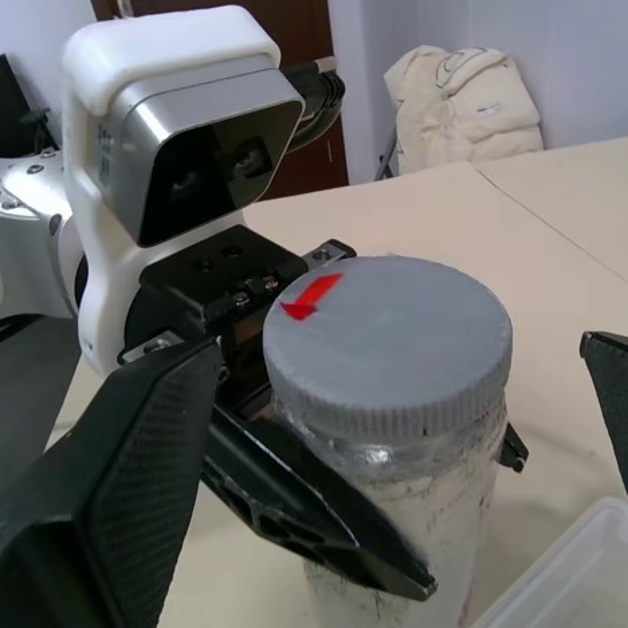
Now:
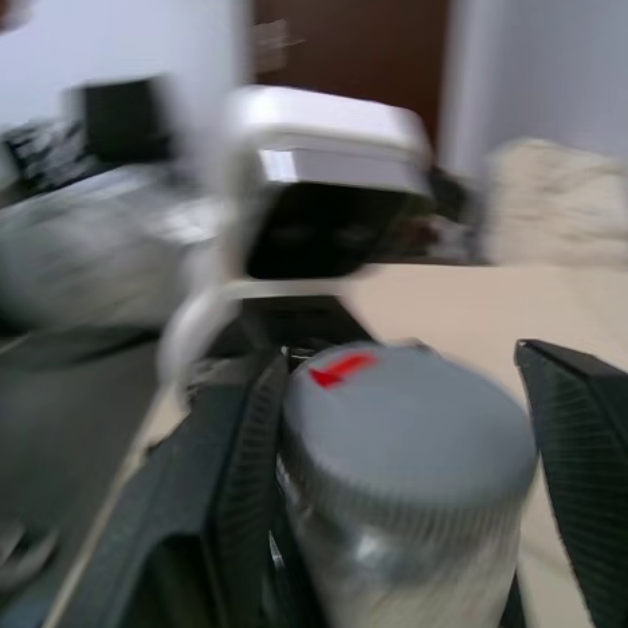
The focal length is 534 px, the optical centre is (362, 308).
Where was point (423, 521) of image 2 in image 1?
moved
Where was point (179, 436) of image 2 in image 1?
on the gripper
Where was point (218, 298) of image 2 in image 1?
moved
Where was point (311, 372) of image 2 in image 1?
moved
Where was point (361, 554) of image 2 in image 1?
moved
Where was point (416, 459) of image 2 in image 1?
moved
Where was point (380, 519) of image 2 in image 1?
moved
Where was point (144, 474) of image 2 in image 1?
on the gripper
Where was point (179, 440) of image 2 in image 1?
on the gripper
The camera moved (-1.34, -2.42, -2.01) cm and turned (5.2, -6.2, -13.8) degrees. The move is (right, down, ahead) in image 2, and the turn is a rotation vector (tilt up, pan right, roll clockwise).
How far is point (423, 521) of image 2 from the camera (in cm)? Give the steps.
In image 1: it moved, so can't triangulate
Depth ≈ 7.8 cm
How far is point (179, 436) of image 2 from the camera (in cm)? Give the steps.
In image 1: it moves with the camera, so can't triangulate
Depth ≈ 6.8 cm
